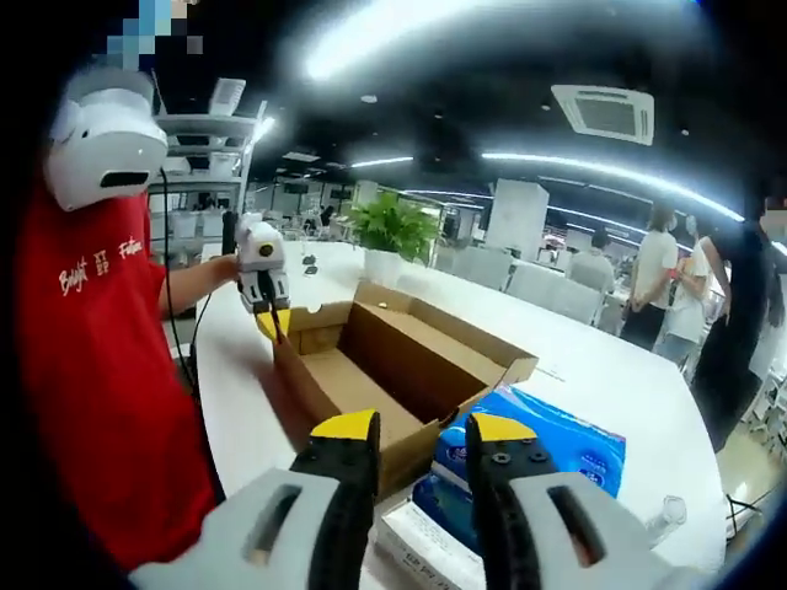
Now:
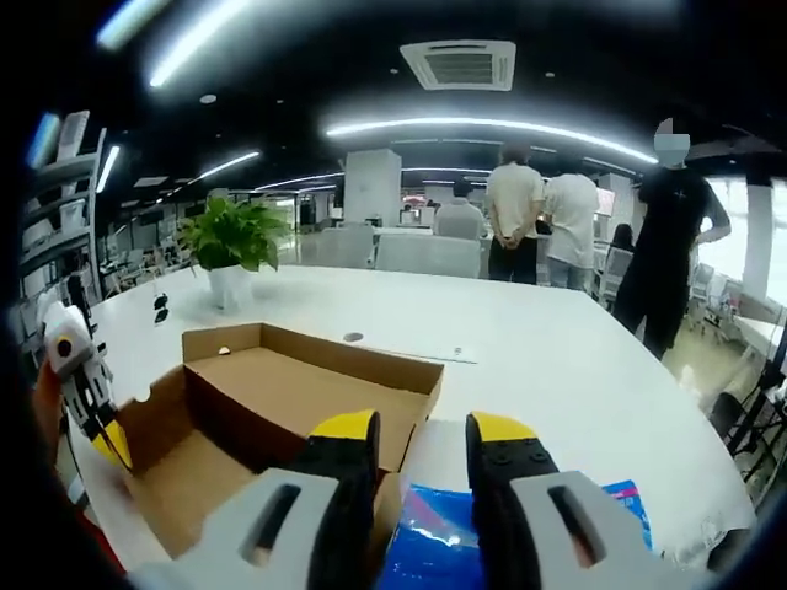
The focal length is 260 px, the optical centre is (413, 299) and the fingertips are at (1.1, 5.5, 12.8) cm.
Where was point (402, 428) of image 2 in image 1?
[490, 381]
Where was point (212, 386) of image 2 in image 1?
[379, 319]
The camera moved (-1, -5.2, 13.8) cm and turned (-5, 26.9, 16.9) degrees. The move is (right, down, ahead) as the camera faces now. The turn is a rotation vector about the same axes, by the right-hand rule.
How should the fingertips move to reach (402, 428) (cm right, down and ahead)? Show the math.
Match in image 1: (490, 381)
Lens distortion: too large to triangulate
Depth by eye ≈ 21.1 cm
Right of the camera ≈ -1.0 cm
Down from the camera ≈ 11.6 cm
Offset = (right, down, depth) - fingertips = (-1.0, 11.6, 21.1) - (1.1, 5.5, 12.8) = (-2.1, 6.1, 8.3) cm
Between the fingers? no
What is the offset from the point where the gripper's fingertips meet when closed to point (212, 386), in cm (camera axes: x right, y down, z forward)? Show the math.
Match in image 1: (379, 319)
Lens distortion: too large to triangulate
Depth by eye ≈ 19.8 cm
Right of the camera ≈ -21.1 cm
Down from the camera ≈ 9.2 cm
Offset = (right, down, depth) - fingertips = (-21.1, 9.2, 19.8) - (1.1, 5.5, 12.8) = (-22.2, 3.7, 7.0) cm
Between the fingers? no
